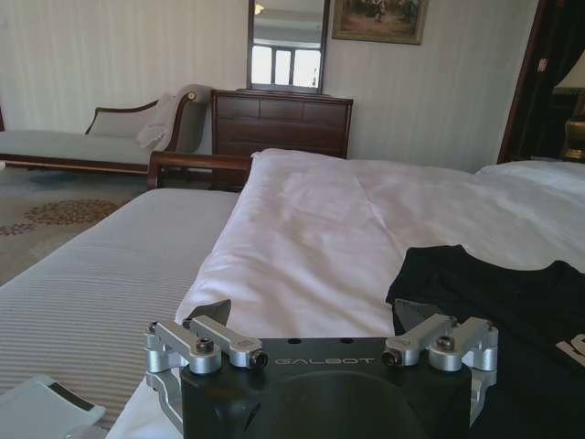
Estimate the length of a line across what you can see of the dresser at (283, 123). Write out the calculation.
Real size ≈ 110.8 cm
Endpoints: (212, 122), (349, 124)
Size in the image = √((349 − 212)² + (124 − 122)²) = 137 px
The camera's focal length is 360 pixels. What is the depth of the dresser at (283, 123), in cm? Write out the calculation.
Distance from the camera = focal length × real size ÷ size in the image = 360 × 110.8 ÷ 137 = 291.2 cm
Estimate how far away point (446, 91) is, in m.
3.284
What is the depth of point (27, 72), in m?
3.209
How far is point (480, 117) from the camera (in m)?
3.356
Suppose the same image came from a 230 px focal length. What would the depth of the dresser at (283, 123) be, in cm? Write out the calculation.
Distance from the camera = focal length × real size ÷ size in the image = 230 × 110.8 ÷ 137 = 186.0 cm
